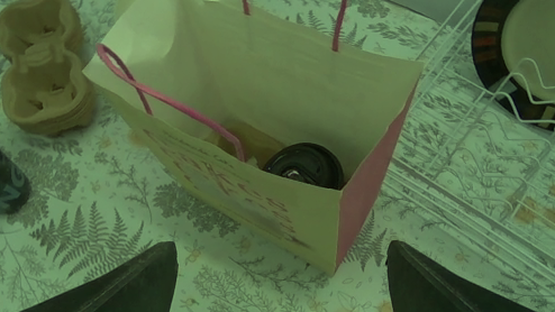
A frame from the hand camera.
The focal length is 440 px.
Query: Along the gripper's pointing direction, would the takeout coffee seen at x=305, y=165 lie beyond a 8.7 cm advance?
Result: Yes
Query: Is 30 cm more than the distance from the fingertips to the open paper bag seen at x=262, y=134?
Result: No
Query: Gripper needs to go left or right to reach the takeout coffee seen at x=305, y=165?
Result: Right
